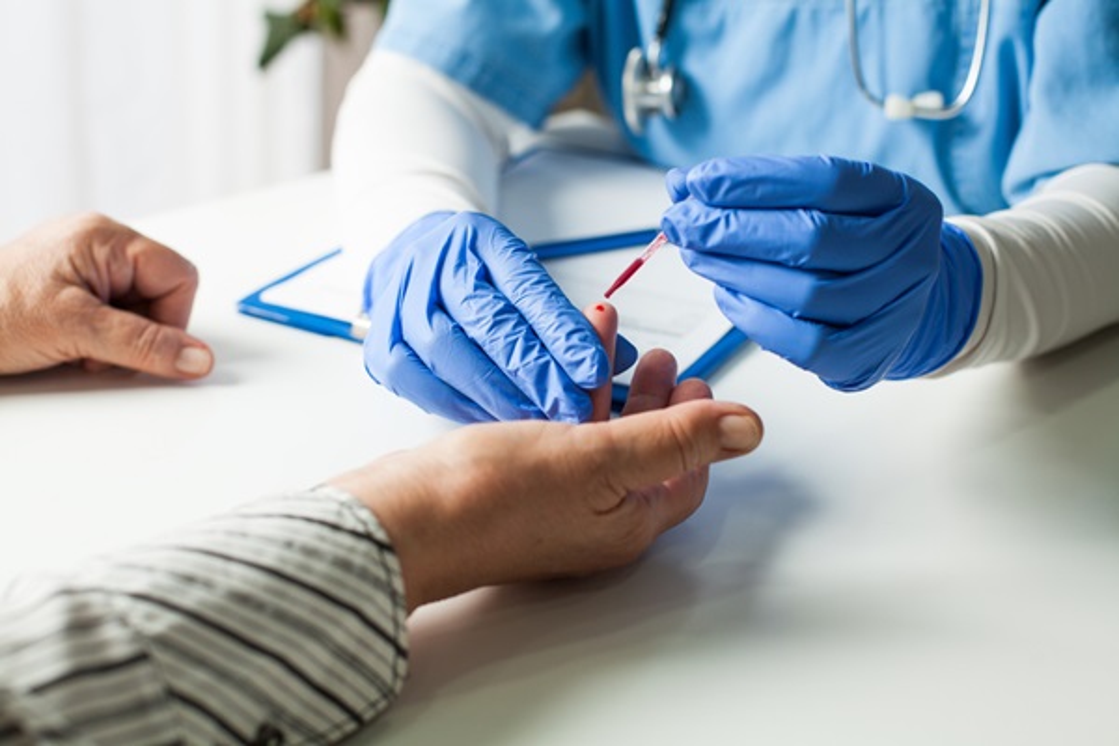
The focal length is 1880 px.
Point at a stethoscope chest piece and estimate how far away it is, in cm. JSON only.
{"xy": [649, 88], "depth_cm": 121.4}
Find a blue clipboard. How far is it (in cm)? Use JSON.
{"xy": [543, 252], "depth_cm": 111.6}
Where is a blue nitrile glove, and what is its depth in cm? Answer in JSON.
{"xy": [830, 262], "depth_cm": 85.2}
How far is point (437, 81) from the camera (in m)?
1.233
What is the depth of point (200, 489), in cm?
88.5
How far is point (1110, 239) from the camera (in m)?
1.007
